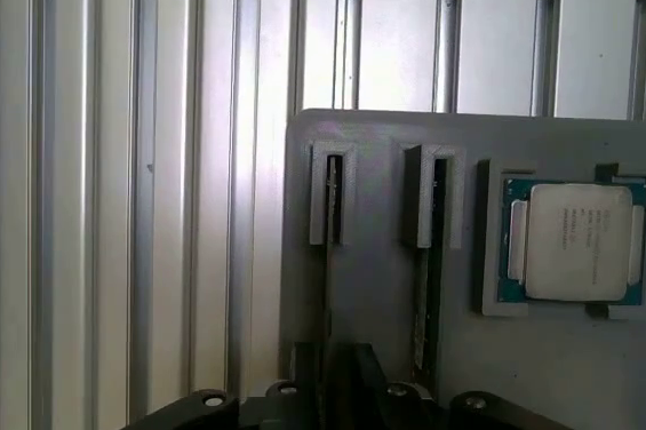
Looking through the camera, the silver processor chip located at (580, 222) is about 16.0 centimetres away.
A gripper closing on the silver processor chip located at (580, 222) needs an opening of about 3.7 centimetres.
